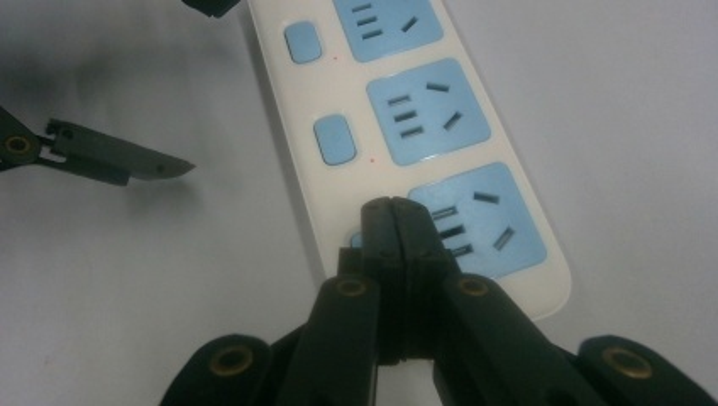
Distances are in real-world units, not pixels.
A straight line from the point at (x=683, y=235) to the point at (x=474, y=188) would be 9 cm long.
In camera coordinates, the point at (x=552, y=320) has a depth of 13 cm.
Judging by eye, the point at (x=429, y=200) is 12 cm from the camera.
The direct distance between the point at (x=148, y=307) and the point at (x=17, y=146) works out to 7 cm.
